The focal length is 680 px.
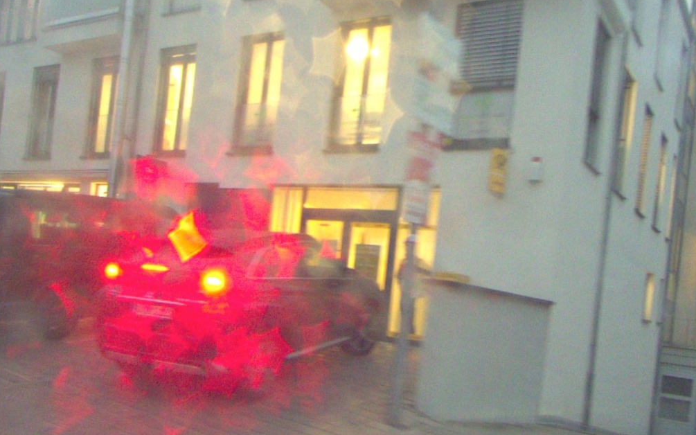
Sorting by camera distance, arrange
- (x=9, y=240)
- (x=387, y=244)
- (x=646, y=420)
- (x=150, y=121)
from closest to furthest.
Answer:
1. (x=9, y=240)
2. (x=387, y=244)
3. (x=150, y=121)
4. (x=646, y=420)

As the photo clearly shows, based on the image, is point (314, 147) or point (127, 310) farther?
point (314, 147)

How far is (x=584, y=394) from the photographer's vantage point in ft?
41.6

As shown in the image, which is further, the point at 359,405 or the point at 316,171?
the point at 316,171

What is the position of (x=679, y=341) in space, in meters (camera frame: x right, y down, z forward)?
(11.49, 4.14, 23.54)

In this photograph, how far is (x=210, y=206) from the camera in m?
15.1

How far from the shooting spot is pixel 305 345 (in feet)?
25.8

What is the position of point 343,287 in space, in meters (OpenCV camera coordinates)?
(-0.06, 0.84, 8.45)

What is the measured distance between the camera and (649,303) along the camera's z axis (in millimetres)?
18816

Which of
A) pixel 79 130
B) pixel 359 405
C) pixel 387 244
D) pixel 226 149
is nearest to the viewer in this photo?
pixel 359 405

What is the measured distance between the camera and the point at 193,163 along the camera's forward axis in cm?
1532

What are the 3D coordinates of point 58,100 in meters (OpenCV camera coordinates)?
(-7.59, -2.93, 18.26)

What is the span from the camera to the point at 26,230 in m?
8.92

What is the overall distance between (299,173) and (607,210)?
6006 mm

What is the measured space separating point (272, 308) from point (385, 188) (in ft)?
20.4

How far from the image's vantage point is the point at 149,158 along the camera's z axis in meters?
16.0

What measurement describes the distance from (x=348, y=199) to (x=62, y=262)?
689 centimetres

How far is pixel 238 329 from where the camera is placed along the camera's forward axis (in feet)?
21.4

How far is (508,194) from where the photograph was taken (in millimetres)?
11340

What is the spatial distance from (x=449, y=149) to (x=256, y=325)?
261 cm

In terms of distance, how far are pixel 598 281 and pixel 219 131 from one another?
837 centimetres

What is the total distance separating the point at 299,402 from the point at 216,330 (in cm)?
127

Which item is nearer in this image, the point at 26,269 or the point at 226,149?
the point at 26,269
